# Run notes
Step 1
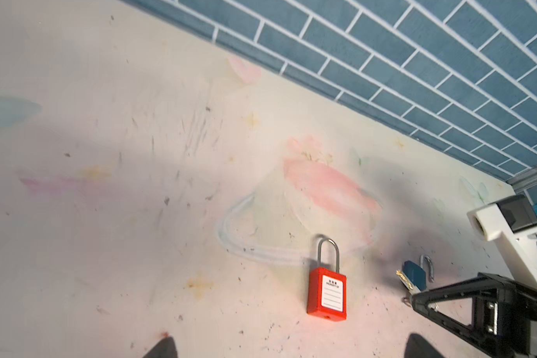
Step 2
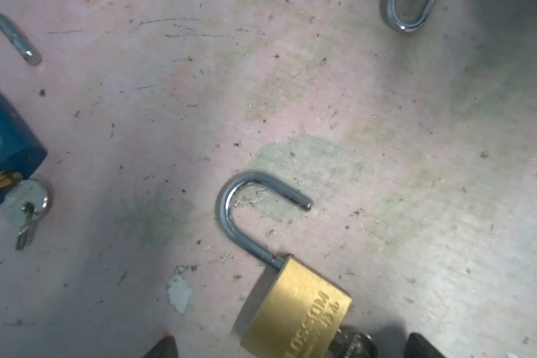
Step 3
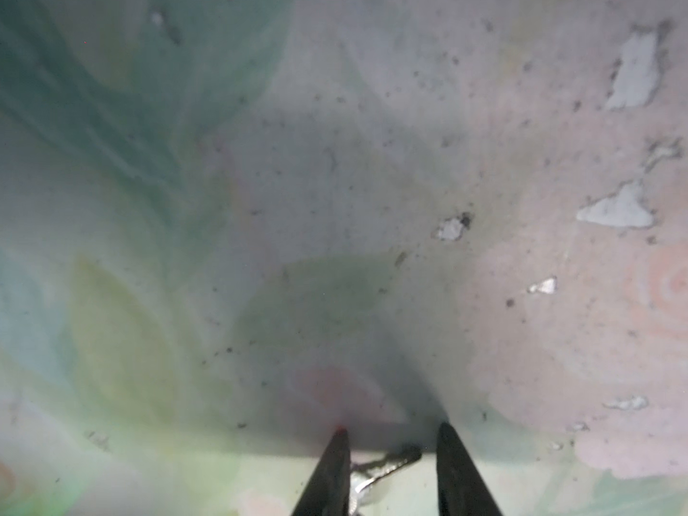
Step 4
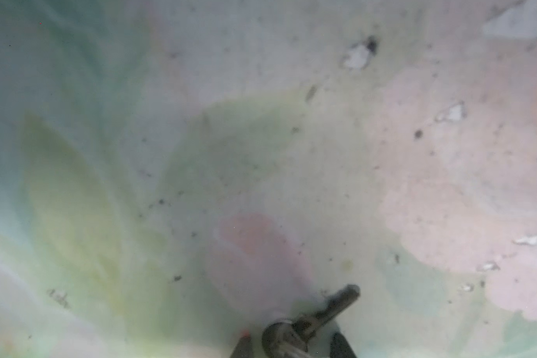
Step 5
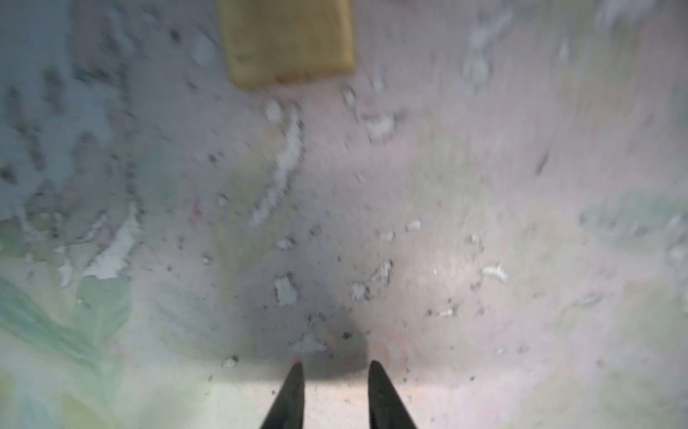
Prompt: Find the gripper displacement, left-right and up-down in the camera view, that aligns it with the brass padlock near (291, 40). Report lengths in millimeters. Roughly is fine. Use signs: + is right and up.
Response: (-10, +102)

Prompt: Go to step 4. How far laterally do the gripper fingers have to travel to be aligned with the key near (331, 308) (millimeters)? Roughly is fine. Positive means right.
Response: +15

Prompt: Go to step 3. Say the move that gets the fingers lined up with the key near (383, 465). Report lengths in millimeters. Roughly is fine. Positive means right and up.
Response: (-1, -11)

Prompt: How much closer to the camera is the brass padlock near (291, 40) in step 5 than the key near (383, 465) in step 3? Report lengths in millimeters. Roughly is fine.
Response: 36

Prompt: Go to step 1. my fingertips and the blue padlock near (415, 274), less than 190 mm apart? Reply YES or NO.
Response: NO

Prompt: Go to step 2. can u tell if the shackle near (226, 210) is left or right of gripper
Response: left

